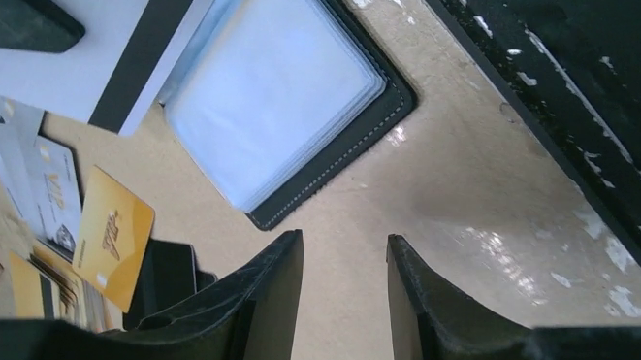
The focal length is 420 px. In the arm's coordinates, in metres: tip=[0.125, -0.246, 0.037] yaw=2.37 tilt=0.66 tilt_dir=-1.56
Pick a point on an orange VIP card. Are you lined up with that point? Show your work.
Orange VIP card: pixel (118, 216)
Spot straight below the gripper: (378, 213)
Error right in the image: about -0.171 m
Error up in the image: about -0.042 m
Image right, in the arm's axes = (cos(yaw), sin(yaw)) = (cos(2.37), sin(2.37)) = (-0.717, 0.697)
Image up, in the arm's axes = (-sin(yaw), cos(yaw)) = (-0.697, -0.717)
Move = error right * image right + error up * image up = -0.171 * (-0.717, 0.697) + (-0.042) * (-0.697, -0.717) = (0.152, -0.089) m
New position = tip + move = (0.125, -0.246) + (0.152, -0.089) = (0.277, -0.335) m
Length of the move = sqrt(0.152^2 + (-0.089)^2) = 0.176 m
Lined up (within 0.02 m)? 0.176 >= 0.02, so no
